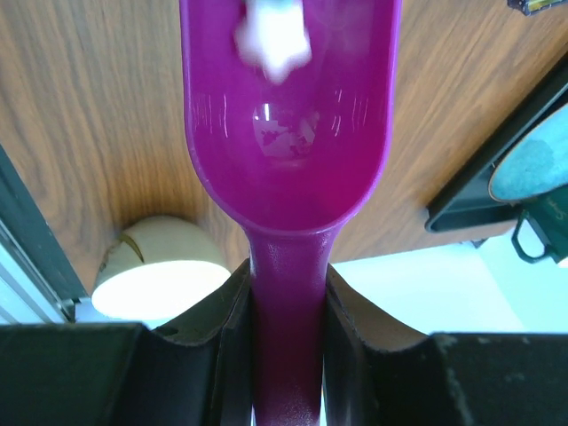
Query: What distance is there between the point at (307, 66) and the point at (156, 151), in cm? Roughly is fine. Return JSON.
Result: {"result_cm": 18}
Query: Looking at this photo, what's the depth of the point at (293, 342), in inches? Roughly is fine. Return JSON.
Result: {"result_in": 4}
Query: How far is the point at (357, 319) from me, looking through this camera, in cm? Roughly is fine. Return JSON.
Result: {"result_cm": 8}
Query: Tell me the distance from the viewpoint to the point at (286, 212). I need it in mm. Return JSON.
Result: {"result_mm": 101}
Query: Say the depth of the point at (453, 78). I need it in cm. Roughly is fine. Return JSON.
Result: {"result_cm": 28}
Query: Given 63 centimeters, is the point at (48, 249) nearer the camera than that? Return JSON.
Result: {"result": true}
